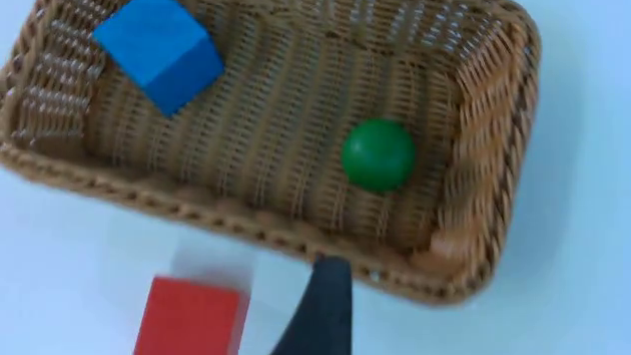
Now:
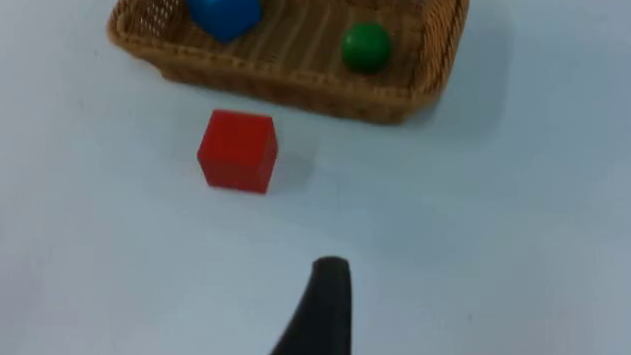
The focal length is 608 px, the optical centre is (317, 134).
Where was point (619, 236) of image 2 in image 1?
out of view
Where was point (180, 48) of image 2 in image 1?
[99, 179]
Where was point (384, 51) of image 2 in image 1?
[405, 169]
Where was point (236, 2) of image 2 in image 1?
[184, 68]
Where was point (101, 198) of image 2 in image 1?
out of view
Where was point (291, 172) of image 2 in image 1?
[268, 336]
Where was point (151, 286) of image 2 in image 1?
out of view
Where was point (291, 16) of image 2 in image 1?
[268, 61]
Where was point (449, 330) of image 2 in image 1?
out of view
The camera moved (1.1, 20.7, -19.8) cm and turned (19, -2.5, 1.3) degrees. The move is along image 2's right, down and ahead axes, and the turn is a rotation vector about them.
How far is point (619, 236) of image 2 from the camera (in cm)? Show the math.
Match in image 1: out of view, so can't triangulate
Depth ≈ 46.9 cm
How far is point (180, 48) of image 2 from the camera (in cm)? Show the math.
Match in image 1: (99, 179)
Lens distortion: small
Without the rotation = (99, 179) rotated by (-19, 2.5, -1.3) degrees = (115, 398)
Parallax in y = 398 - 48 = 350 px
Pixels from centre = 398 - 134 = 264 px
Depth = (focal length · move down - pixels from centre · move ahead) / parallax = (608 · 20.7 - 264 · (-19.8)) / 350 = (12585.6 - (-5227.2)) / 350 = 17812.8 / 350 = 50.9 cm
